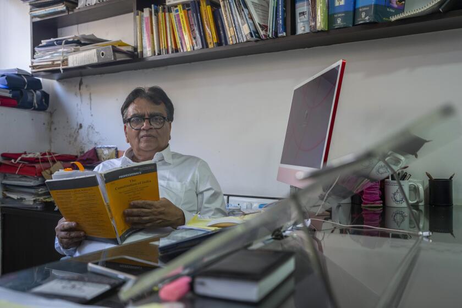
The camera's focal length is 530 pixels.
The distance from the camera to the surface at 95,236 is 5 feet.
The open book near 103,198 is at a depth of 5 feet.
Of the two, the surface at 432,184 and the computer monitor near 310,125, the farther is the surface at 432,184.
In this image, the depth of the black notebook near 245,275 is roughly 3 feet.
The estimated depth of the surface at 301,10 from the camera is 7 feet.
